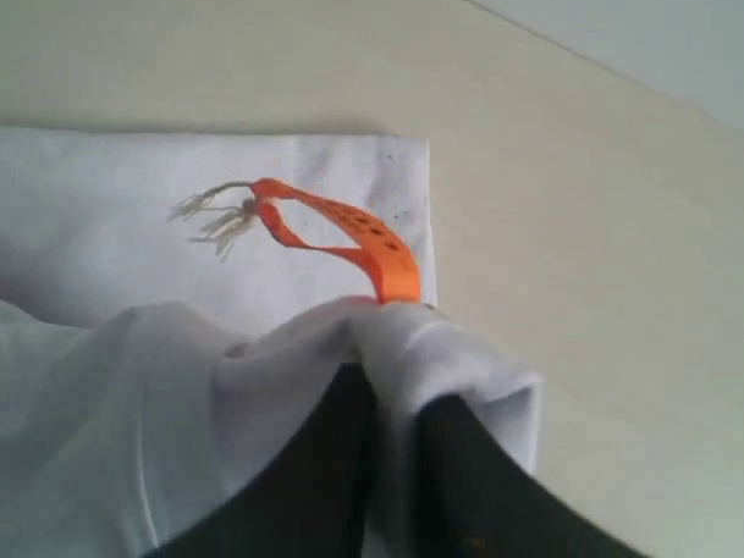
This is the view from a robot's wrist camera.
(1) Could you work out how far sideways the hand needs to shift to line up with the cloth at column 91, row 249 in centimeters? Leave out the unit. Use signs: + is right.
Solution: -10.9
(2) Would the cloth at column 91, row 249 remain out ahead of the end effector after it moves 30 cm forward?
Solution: No.
